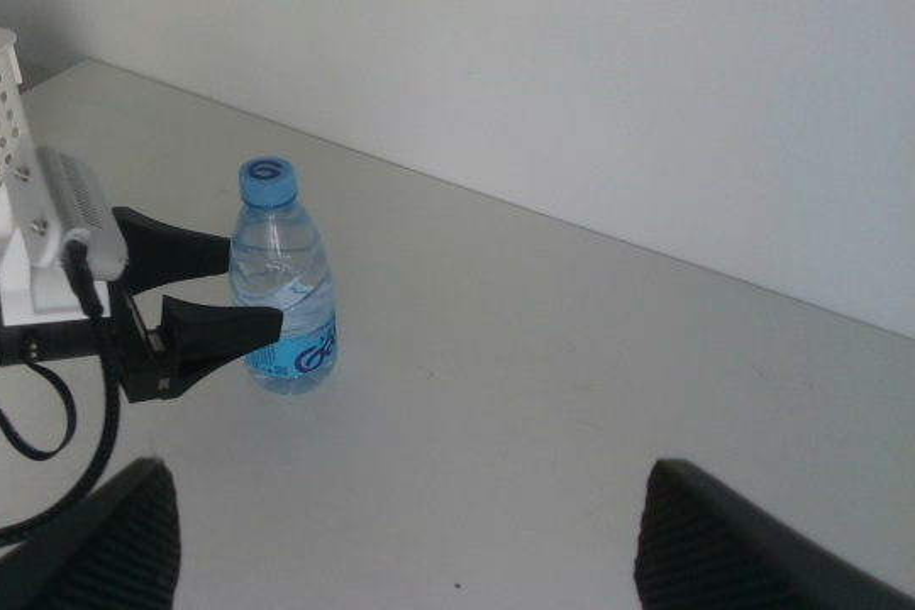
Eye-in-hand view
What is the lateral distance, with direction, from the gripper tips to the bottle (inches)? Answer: 2.4 inches left
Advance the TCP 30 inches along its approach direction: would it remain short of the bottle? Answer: no
